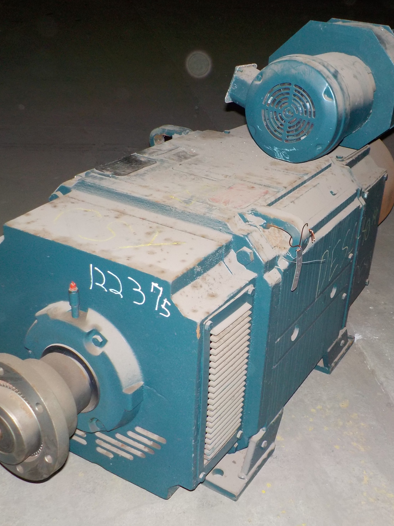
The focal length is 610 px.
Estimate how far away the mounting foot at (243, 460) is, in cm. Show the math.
Endpoints: (283, 409), (210, 488)
Actual span ≈ 19.5 cm
Apparent span = √((283 − 210)² + (488 − 409)²) = 108 px
Depth = focal length × actual span / apparent span = 610 × 19.5 / 108 = 110.1 cm
